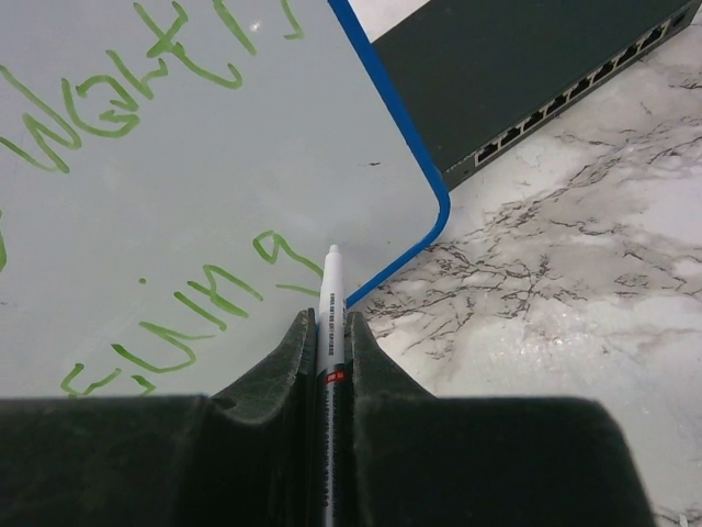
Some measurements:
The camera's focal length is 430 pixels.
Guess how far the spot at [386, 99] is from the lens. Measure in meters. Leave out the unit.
0.163

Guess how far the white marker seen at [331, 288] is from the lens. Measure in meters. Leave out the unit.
0.163

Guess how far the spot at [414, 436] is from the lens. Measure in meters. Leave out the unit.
0.032

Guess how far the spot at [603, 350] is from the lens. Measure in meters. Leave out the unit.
0.198

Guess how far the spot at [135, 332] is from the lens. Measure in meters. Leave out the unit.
0.180

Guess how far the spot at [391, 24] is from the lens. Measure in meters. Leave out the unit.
0.290

